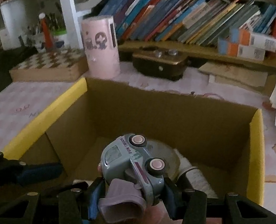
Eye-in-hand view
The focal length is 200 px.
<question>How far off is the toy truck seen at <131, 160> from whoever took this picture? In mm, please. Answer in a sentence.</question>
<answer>The estimated depth of the toy truck seen at <131, 160> from the camera is 129 millimetres.</answer>
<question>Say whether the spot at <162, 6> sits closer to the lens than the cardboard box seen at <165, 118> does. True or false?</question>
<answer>False</answer>
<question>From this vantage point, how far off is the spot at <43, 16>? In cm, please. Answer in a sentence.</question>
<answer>Along the camera's viewing axis, the spot at <43, 16> is 60.9 centimetres out.</answer>
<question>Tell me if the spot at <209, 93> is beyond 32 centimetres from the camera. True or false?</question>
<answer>True</answer>
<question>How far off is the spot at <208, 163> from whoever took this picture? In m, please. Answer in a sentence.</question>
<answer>The camera sees the spot at <208, 163> at a depth of 0.271 metres.</answer>
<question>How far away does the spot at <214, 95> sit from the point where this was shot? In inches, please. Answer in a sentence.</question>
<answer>In this image, the depth of the spot at <214, 95> is roughly 16.9 inches.</answer>
